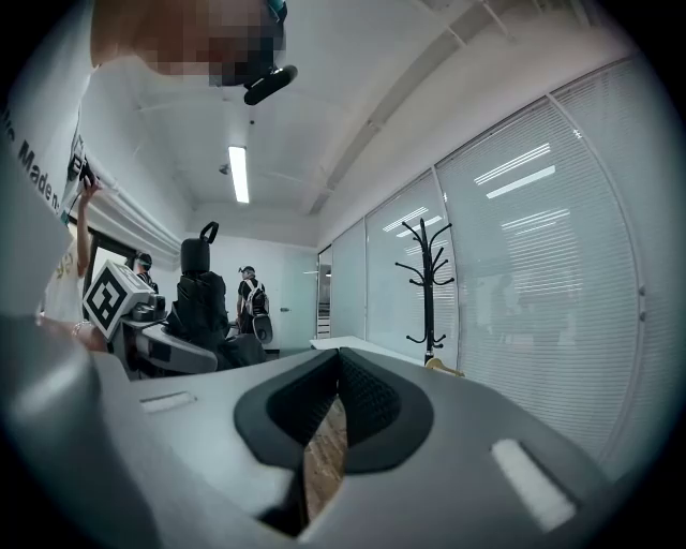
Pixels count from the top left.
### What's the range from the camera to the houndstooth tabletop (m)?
No houndstooth tabletop in this image

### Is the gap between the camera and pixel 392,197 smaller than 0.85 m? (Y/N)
N

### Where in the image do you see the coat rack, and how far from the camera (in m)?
426,282, 1.04 m

